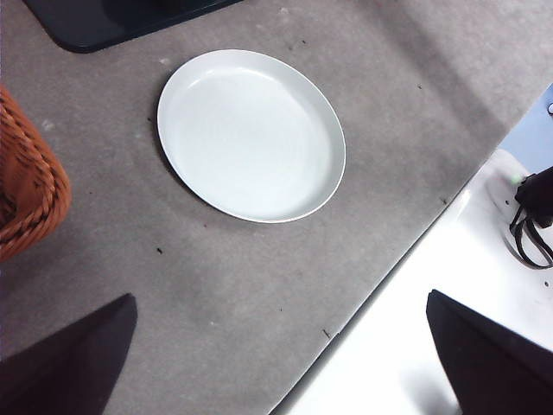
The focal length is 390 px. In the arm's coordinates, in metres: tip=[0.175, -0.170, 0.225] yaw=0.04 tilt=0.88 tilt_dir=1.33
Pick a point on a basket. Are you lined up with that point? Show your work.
Basket: pixel (30, 186)
Where the gripper would land if it went straight down: (198, 367)
Offset right in the picture ~ -0.124 m
Offset up in the picture ~ 0.100 m
Picture right, in the arm's axes = (cos(yaw), sin(yaw)) = (cos(0.04), sin(0.04)) = (0.999, 0.040)
Picture up, in the arm's axes = (-sin(yaw), cos(yaw)) = (-0.040, 0.999)
Move = offset right * picture right + offset up * picture up = -0.124 * (0.999, 0.040) + 0.100 * (-0.040, 0.999) = (-0.128, 0.095) m
Goal = tip + move = (0.175, -0.170) + (-0.128, 0.095) = (0.047, -0.075) m
Length of the move = sqrt((-0.128)**2 + 0.095**2) = 0.159 m
Lined up (within 0.02 m)? 0.159 >= 0.02, so no
